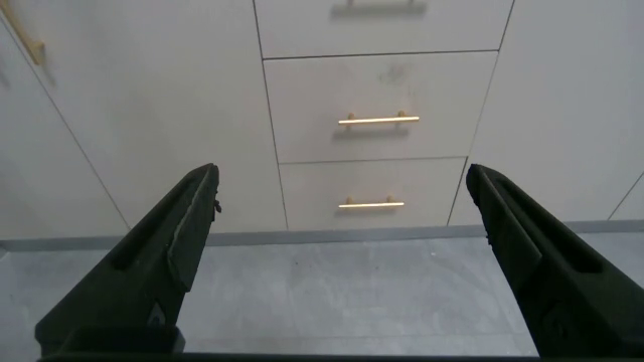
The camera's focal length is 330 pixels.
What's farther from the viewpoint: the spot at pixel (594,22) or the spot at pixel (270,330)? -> the spot at pixel (270,330)
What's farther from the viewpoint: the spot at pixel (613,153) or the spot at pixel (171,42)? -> the spot at pixel (613,153)
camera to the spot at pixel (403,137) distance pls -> 71.7 cm
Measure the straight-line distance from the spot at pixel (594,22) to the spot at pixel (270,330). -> 86.2 cm
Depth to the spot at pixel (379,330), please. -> 72.7 cm
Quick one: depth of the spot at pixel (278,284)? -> 82.1 cm
